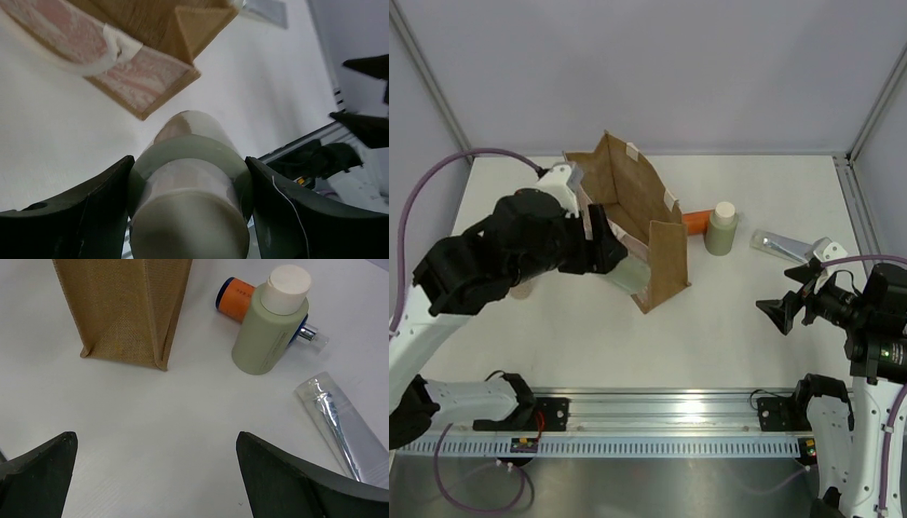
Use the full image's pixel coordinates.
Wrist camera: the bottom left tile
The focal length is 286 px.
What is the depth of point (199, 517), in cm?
35.7
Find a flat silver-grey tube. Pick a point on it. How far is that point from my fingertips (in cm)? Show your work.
Where the fingertips would meet: pixel (155, 439), depth: about 14.9 cm
Flat silver-grey tube: pixel (349, 435), depth: about 36.7 cm
Forward = object depth - fingertip depth = 36.7 - 14.9 = 21.8 cm
Right of the fingertips: about 24.9 cm
Down from the fingertips: about 2.4 cm
Distance = sqrt(forward^2 + right^2 + down^2) = sqrt(21.8^2 + 24.9^2 + 2.4^2) = 33.2 cm
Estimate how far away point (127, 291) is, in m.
0.322
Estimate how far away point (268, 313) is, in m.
0.335
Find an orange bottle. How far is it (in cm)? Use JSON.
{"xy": [234, 297], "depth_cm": 44.1}
